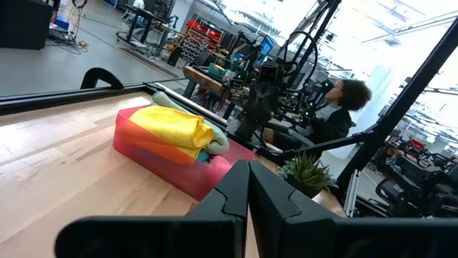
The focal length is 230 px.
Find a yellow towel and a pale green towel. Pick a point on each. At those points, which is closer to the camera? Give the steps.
Yellow towel: at (179, 126), depth ≈ 40.1 cm
Pale green towel: at (218, 146), depth ≈ 47.0 cm
Depths: 40.1 < 47.0
Answer: yellow towel
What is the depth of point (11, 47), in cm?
258.7
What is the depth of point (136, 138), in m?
0.397
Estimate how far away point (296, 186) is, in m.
0.553
